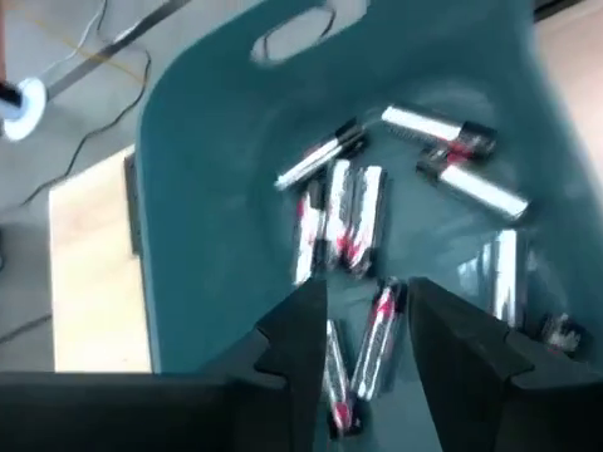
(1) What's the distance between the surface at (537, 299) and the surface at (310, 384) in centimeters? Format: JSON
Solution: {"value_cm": 11.0}
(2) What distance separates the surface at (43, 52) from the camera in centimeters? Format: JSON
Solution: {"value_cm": 205.7}
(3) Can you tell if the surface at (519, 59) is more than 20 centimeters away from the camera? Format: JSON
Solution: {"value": false}
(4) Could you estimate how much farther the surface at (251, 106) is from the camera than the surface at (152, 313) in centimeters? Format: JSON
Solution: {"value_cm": 4.2}
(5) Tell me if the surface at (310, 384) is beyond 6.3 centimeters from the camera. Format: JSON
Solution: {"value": true}
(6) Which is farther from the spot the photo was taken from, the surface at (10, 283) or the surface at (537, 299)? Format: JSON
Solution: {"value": "surface at (10, 283)"}
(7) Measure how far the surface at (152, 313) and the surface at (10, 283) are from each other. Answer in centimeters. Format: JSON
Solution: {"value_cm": 207.0}
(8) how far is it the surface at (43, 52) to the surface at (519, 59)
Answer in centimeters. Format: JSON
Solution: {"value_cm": 246.3}
